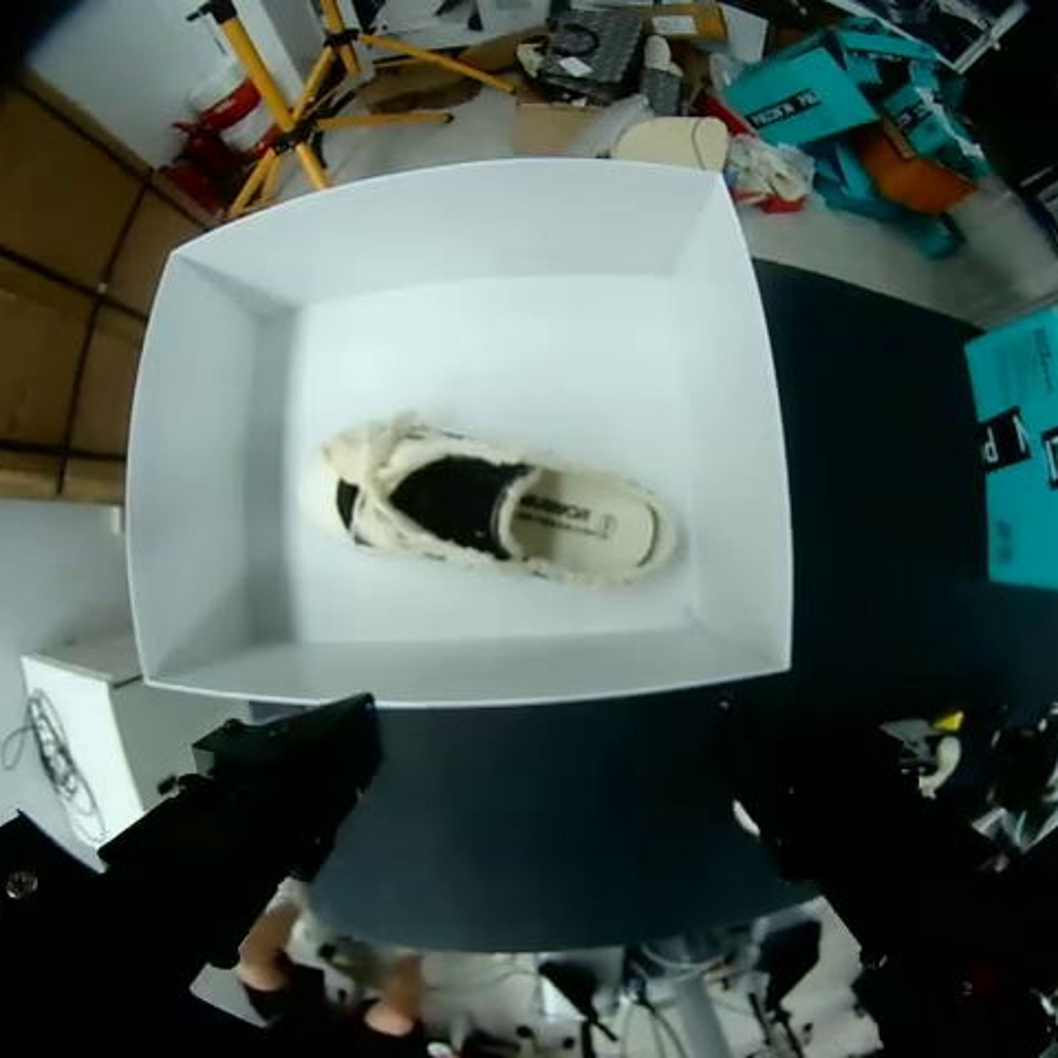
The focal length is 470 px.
If the robot visits the shoe at [406, 486] first and then the insole at [578, 523], which way does it travel between them, right or left?
Answer:
Right
Which way would a fan aimed from the insole at [578, 523] at the shoe at [406, 486] push the air, left or right as seen by the camera?
Answer:
Left
